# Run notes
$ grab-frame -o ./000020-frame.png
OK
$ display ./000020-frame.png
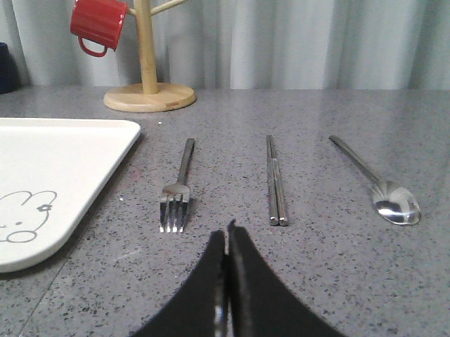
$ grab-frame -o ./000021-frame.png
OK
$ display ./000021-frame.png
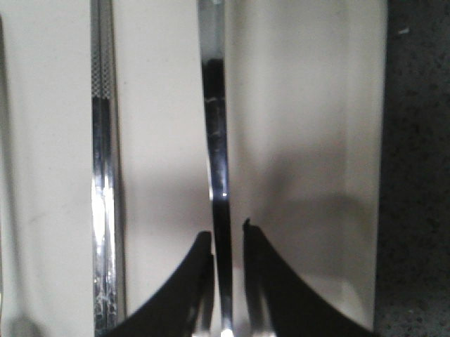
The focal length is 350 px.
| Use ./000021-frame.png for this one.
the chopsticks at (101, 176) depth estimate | 14.1 centimeters |
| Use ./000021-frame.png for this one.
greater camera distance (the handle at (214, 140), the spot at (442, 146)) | the spot at (442, 146) |
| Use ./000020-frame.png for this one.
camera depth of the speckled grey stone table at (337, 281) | 21.9 centimeters |
